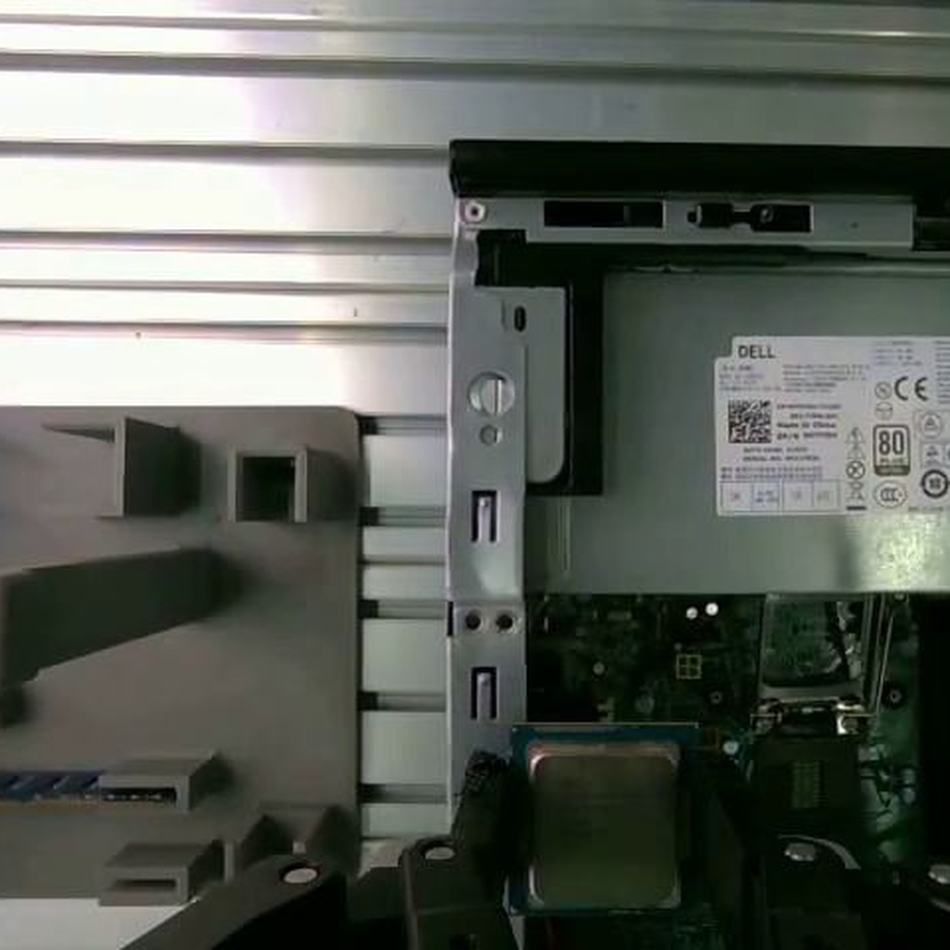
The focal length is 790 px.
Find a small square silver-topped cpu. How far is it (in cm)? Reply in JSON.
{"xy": [606, 796], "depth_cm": 14.7}
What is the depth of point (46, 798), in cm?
30.2
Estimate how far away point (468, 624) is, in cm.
16.8
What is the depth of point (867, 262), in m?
0.185
